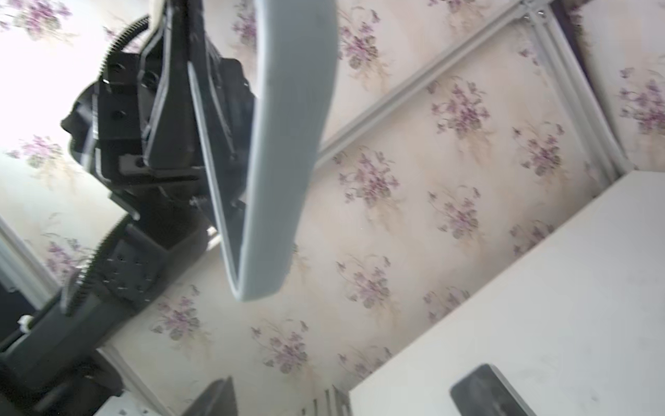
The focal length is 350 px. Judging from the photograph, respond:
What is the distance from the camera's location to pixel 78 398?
36.7 centimetres

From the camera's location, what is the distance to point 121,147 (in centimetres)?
20.0

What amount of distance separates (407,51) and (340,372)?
2.061 feet

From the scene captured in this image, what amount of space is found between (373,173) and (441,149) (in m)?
0.148

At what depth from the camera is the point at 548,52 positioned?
26.55 inches

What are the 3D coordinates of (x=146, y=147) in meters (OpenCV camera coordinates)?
(-0.096, -0.030, 0.185)

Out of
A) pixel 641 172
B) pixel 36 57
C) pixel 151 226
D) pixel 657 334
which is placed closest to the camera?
pixel 151 226

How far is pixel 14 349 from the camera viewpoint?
13.31 inches

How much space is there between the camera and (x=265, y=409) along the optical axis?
0.747m

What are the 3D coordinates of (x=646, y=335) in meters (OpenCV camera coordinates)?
(0.383, 0.144, 0.416)

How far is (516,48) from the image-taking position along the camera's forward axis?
691 mm

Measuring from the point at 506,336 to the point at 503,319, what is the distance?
1.37 inches

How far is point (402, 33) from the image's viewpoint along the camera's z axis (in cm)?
67.1

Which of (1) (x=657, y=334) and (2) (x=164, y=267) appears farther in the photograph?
(1) (x=657, y=334)

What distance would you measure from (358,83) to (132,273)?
51.8cm

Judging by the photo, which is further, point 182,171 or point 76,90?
point 76,90

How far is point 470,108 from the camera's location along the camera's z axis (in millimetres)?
705

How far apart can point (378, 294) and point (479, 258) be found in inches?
8.99

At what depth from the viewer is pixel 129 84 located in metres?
0.196

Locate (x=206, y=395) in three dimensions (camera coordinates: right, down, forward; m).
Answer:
(-0.029, 0.041, 0.086)

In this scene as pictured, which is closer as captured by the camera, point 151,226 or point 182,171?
point 182,171

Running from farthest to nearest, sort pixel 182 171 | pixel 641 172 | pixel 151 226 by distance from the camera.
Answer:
pixel 641 172
pixel 151 226
pixel 182 171

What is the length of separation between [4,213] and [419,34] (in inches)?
32.19
